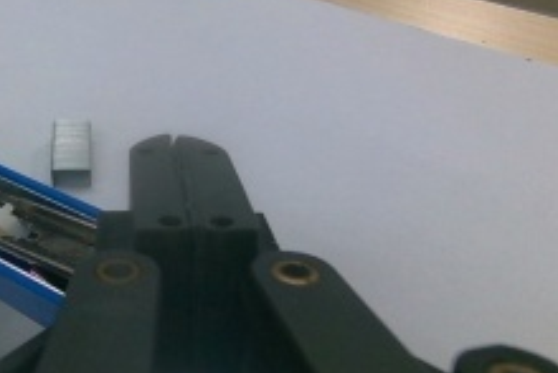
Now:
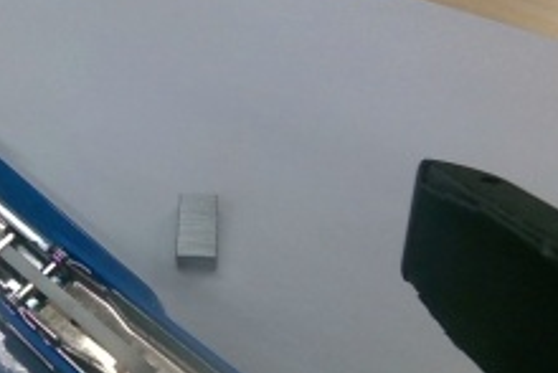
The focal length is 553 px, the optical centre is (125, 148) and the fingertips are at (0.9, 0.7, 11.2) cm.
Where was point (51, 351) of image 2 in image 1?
out of view
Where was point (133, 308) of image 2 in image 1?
[4, 180]
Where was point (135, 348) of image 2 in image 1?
[10, 211]
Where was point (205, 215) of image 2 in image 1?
[78, 137]
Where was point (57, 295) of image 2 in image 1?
out of view
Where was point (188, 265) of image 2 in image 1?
[64, 179]
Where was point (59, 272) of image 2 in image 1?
out of view
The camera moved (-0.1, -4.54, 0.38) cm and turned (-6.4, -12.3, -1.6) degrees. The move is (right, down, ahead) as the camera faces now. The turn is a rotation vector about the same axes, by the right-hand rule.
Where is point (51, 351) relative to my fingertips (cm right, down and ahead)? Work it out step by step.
Same point in image 1: out of view, so can't triangulate
Depth ≈ 13.0 cm
Right of the camera = (x − centre x) × depth / focal length = (51 − 125) × 13.0 / 553 = -1.7 cm
Down from the camera = (y − centre y) × depth / focal length = (351 − 148) × 13.0 / 553 = 4.8 cm
Offset = (right, down, depth) − fingertips = (-1.7, 4.8, 13.0) − (0.9, 0.7, 11.2) = (-2.6, 4.1, 1.8) cm
Between the fingers? no
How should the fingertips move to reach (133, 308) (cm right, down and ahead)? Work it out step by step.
Same point in image 1: (4, 180)
Lens distortion: small
With the camera's turn undone = (4, 180) rotated by (6.4, 12.3, 1.6) degrees = (125, 116)
Parallax in y = 116 − 308 = -192 px
Pixels from centre = 116 − 148 = -32 px
Depth = (focal length × move down − pixels from centre × move ahead) / parallax = (553 × (-4.54) − (-32) × 0.38) / (-192) = (-2510.62 − (-12.16)) / (-192) = -2498.46 / (-192) = 13.0 cm
Right of the camera = (x − centre x) × depth / focal length = (133 − 125) × 13.0 / 553 = 0.2 cm
Down from the camera = (y − centre y) × depth / focal length = (308 − 148) × 13.0 / 553 = 3.8 cm
Offset = (right, down, depth) − fingertips = (0.2, 3.8, 13.0) − (0.9, 0.7, 11.2) = (-0.7, 3.1, 1.8) cm
Between the fingers? no
